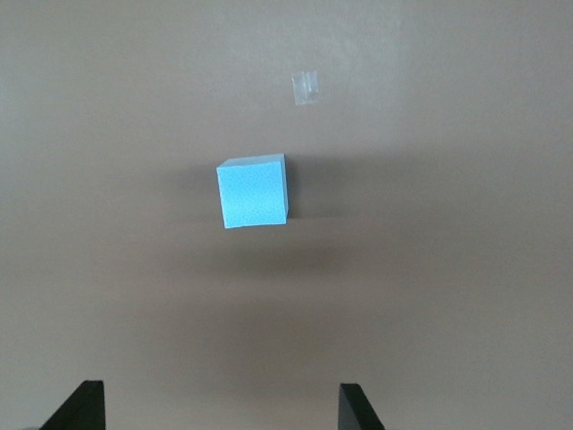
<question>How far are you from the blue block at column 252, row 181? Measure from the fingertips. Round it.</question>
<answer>~24cm</answer>
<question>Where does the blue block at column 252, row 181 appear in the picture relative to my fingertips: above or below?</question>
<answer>above</answer>
